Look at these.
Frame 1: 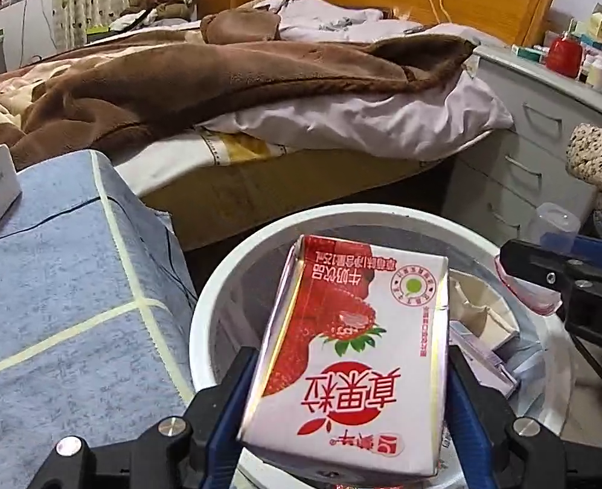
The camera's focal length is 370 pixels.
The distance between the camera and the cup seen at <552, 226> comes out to 149 mm.
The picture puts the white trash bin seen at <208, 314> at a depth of 212 mm.
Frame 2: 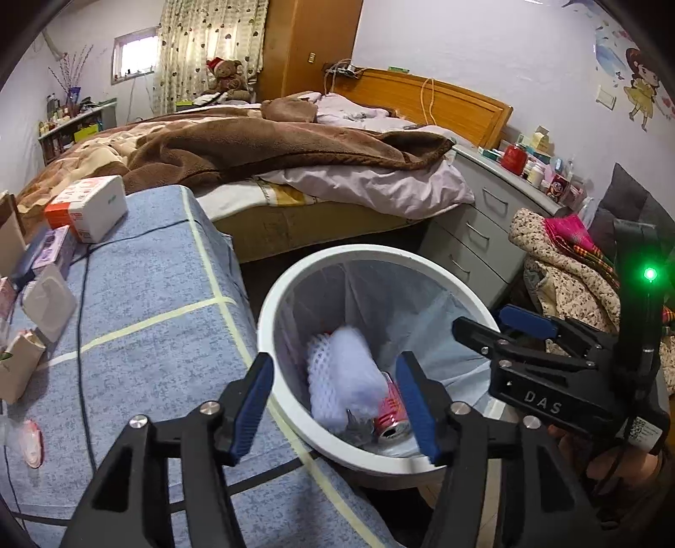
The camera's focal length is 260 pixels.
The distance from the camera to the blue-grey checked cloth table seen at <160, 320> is 189 mm.
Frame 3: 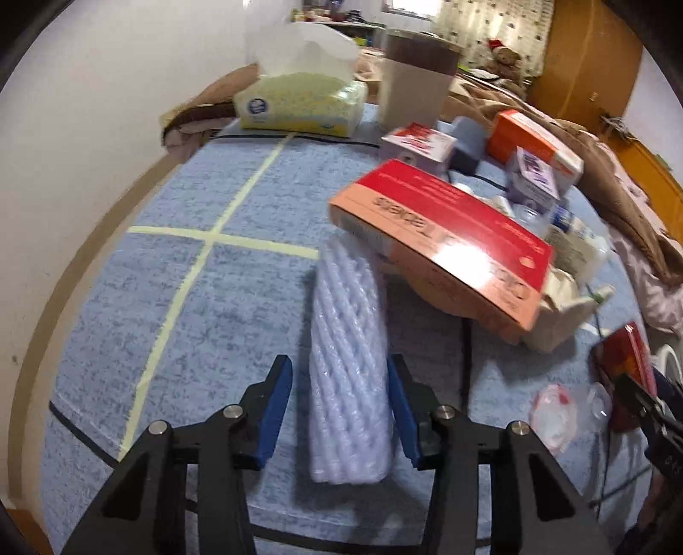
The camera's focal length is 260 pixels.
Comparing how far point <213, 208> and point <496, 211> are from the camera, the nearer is point <496, 211>.
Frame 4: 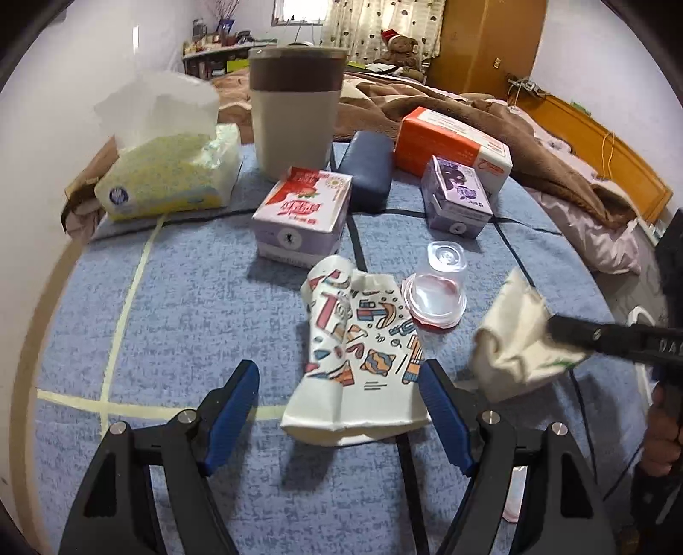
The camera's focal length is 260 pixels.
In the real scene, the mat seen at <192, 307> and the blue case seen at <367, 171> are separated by 181 mm, point to point.
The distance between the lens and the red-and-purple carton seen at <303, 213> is 151 mm.
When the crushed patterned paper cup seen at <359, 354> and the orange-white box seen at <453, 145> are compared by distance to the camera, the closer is the crushed patterned paper cup.
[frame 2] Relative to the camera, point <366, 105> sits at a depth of 1307 mm.
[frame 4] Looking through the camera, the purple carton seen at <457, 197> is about 188 mm away.
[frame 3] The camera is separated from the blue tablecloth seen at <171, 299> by 131 mm.
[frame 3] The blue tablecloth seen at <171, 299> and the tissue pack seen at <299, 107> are 216 mm apart.
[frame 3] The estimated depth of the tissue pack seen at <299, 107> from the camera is 214 mm.
